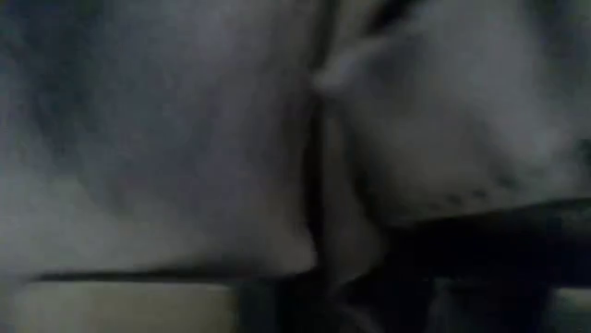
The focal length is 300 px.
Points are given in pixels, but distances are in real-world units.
straight-line distance the point at <291, 215> to the point at <381, 245>	28 mm
estimated depth of the point at <381, 245>	80 mm
the point at <291, 215> camera distance	69 mm
